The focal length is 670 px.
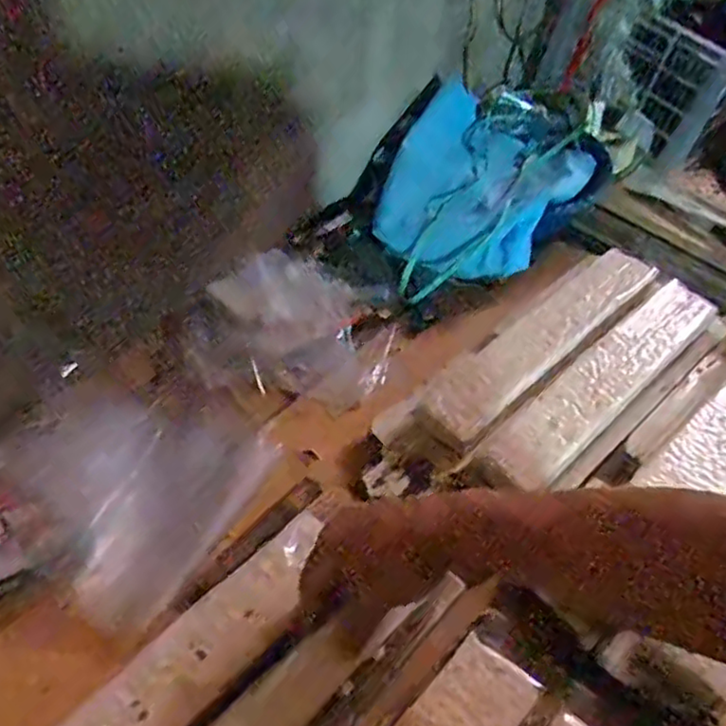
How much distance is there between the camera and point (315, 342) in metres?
0.790

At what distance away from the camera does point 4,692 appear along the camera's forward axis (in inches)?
20.68

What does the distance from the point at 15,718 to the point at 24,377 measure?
11.69 inches

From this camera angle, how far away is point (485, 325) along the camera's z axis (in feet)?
2.721

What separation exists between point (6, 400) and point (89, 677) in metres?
0.270

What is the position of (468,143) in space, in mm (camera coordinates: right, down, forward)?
(146, -304, 932)

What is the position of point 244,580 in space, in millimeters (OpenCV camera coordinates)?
(-97, 177, 547)

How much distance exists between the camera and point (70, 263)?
2.281 ft

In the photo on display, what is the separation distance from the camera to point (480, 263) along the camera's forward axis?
862 millimetres

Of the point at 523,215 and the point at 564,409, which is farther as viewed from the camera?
the point at 523,215

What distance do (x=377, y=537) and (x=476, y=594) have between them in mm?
92

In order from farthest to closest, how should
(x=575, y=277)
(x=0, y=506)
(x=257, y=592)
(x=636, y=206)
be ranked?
(x=636, y=206) → (x=575, y=277) → (x=0, y=506) → (x=257, y=592)

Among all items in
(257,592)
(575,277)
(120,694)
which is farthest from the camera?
(575,277)

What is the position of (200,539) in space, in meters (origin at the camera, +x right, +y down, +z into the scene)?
(-0.148, 0.161, 0.612)

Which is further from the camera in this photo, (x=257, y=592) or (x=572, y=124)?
(x=572, y=124)

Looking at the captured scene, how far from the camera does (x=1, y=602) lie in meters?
0.563

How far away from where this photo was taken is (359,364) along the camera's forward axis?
0.783 metres

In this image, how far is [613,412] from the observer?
67.0cm

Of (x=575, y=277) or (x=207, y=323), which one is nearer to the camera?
(x=207, y=323)

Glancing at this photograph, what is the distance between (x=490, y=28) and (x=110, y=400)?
0.713m

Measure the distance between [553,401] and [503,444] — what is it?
9.1 centimetres

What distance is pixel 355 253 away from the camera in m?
0.855

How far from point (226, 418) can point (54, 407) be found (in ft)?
0.544
